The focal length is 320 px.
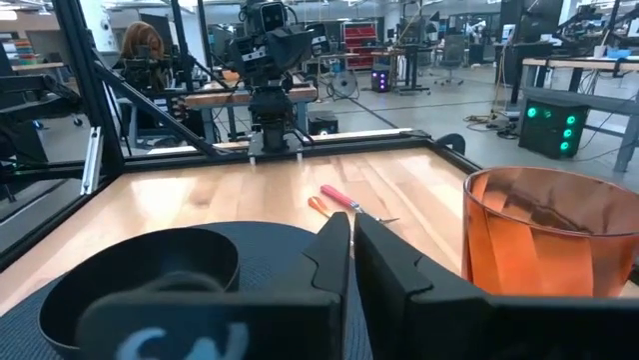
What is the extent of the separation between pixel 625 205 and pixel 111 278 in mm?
431

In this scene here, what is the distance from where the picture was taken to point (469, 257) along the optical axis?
201 mm

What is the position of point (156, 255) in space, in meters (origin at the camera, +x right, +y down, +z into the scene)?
(-0.183, 0.086, 0.363)

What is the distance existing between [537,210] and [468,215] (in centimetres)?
6.8

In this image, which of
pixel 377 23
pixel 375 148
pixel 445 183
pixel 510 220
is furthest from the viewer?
pixel 377 23

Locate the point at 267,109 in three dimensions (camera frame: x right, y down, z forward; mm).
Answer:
(-113, -153, 709)

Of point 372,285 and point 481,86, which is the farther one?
point 481,86

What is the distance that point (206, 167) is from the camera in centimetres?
77.4

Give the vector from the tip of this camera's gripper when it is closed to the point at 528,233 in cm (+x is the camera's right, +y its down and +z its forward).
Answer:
(9.8, 0.9, 5.6)

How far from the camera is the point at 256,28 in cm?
55.5

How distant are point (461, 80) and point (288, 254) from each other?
18.264 feet

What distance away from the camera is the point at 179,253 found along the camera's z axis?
36.8 cm

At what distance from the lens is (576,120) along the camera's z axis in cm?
294.0

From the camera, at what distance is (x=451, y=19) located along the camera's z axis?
4.80 metres

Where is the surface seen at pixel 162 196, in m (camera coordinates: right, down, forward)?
(-0.301, 0.033, 0.620)

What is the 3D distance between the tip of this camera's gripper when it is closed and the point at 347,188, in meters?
0.51

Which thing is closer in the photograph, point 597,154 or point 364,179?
point 364,179

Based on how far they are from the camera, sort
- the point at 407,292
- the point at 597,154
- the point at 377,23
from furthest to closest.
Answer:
1. the point at 377,23
2. the point at 597,154
3. the point at 407,292

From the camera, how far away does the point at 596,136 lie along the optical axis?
342.4 centimetres

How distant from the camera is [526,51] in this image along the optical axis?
10.490 ft

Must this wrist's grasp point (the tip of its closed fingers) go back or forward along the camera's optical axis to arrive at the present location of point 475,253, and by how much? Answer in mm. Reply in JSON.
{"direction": "forward", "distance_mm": 84}

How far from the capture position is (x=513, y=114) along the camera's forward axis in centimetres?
375.7

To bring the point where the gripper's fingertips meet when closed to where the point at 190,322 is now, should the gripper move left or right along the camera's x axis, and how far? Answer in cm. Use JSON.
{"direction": "left", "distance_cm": 2.4}

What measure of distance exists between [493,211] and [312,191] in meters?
0.45

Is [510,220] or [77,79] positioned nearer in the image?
[510,220]

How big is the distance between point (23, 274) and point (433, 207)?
581 millimetres

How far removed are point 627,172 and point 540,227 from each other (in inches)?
136.41
